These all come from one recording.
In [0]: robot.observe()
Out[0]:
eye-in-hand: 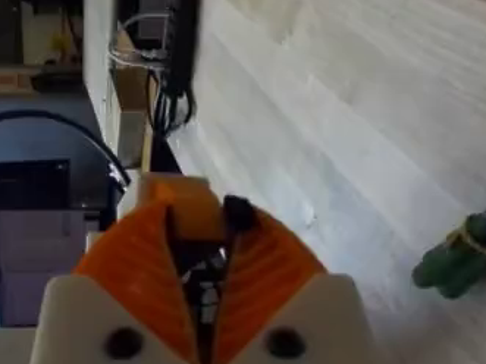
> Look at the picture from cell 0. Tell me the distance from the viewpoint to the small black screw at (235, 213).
around 18.0 centimetres
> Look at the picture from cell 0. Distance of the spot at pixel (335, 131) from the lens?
around 40.2 centimetres
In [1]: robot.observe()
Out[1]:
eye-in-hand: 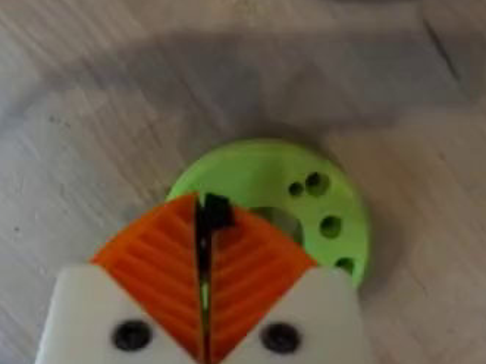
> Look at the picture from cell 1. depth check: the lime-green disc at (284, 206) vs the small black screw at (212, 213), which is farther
the lime-green disc
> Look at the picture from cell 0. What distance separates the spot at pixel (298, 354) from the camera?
around 13.2 centimetres
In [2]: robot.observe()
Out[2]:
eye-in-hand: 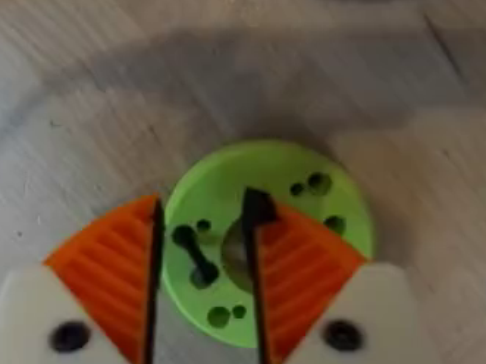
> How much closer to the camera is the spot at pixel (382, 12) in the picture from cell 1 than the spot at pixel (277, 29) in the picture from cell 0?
24.2 centimetres
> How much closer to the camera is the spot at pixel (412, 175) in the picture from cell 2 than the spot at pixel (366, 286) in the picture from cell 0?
12.1 centimetres
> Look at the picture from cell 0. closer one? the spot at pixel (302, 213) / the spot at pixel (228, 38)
the spot at pixel (302, 213)
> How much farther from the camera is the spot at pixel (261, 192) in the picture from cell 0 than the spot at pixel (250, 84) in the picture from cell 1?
28.4 centimetres
